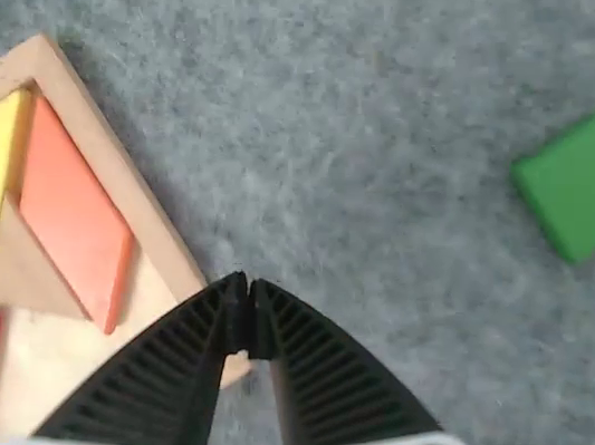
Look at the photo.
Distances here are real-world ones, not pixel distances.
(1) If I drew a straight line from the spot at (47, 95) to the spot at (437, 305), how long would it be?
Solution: 14.6 cm
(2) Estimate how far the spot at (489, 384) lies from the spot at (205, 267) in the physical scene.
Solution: 10.7 cm
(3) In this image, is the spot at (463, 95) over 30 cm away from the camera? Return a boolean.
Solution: false
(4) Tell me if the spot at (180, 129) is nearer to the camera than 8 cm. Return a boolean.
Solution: false
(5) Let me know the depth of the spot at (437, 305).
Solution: 17.6 cm
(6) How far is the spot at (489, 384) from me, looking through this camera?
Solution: 17.9 cm
